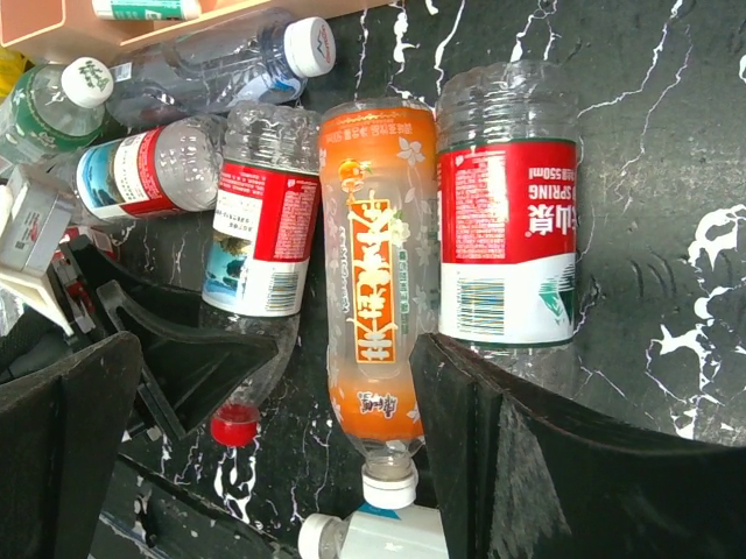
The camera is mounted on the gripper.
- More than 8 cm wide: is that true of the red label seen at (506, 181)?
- no
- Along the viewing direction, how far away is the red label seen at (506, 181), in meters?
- 0.22 m or so.
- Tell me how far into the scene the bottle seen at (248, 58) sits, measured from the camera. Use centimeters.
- Its depth is about 30 cm.
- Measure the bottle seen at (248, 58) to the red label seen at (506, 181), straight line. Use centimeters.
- Around 17 cm.
